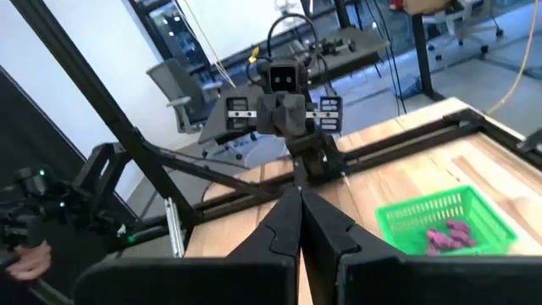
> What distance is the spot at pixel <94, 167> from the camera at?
Looks like 30.5in.
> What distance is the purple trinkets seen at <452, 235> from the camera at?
Looks like 16.3in.
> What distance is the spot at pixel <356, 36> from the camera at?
Looks like 43.2in.
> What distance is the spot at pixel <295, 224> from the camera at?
Looks like 2.9in.
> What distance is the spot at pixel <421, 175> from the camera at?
Looks like 22.1in.
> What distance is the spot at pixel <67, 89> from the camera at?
Looks like 97.7in.
